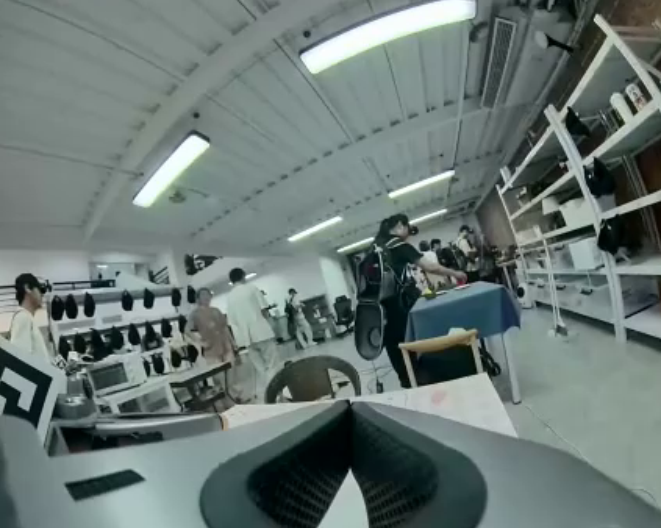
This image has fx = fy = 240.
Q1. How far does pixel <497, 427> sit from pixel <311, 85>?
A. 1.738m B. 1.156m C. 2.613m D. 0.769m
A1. C

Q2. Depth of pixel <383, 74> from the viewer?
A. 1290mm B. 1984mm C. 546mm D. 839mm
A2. B

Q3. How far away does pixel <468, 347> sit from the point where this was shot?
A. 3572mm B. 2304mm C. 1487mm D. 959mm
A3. D

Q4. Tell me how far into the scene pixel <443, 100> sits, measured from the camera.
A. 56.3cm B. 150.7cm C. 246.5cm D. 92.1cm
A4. C

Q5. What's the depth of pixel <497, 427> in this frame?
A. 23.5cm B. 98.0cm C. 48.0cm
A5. A

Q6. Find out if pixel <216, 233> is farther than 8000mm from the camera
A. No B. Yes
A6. A

